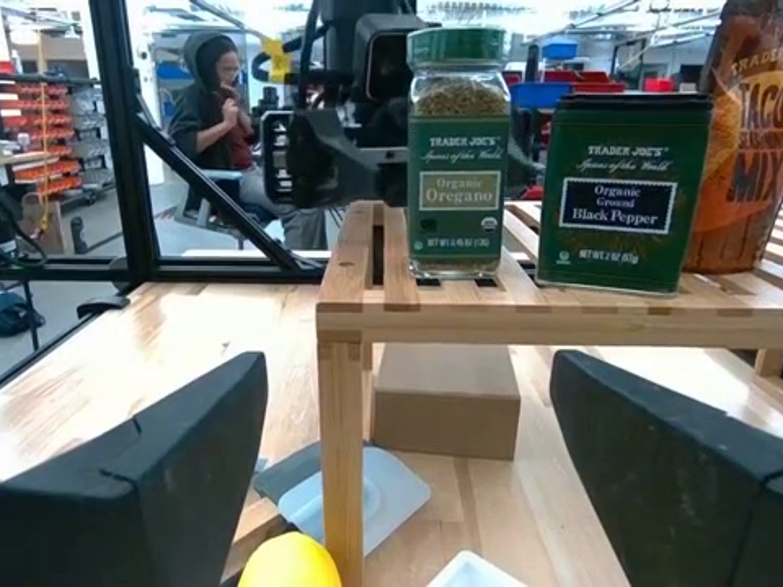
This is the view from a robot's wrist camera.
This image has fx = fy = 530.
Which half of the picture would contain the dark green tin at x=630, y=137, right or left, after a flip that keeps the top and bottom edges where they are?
left
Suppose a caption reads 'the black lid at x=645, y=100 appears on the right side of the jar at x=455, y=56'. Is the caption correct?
yes
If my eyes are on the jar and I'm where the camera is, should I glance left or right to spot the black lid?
right
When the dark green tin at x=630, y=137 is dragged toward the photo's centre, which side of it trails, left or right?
right
